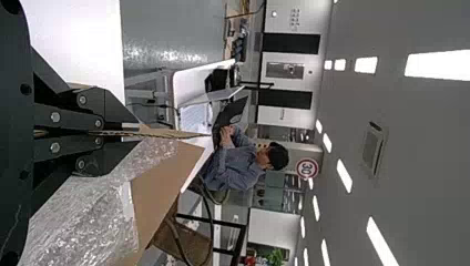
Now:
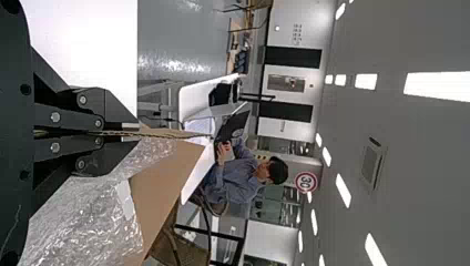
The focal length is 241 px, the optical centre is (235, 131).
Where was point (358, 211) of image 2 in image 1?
[360, 195]
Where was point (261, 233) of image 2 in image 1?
[263, 220]
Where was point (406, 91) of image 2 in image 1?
[407, 73]
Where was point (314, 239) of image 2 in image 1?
[316, 225]
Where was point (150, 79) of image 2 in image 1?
[145, 68]
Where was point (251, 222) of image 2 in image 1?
[253, 210]
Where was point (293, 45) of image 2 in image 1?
[291, 31]
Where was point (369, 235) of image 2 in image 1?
[371, 219]
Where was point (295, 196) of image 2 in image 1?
[296, 183]
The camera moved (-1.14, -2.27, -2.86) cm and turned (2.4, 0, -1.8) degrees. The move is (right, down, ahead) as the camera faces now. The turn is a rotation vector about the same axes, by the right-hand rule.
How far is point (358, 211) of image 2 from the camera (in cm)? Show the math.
Match in image 1: (360, 195)
Lens distortion: small
With the camera's turn undone = (360, 195) rotated by (-2.4, 0, 1.8) degrees = (359, 210)
Parallax in x = 359 - 358 = 1 px, too small to triangulate
Depth by eye: about 427.0 cm
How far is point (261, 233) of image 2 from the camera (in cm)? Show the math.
Match in image 1: (263, 220)
Lens distortion: small
With the camera's turn undone = (263, 220) rotated by (-2.4, 0, 1.8) degrees = (260, 233)
Parallax in x = 260 - 261 = -1 px, too small to triangulate
Depth by eye: about 1092.9 cm
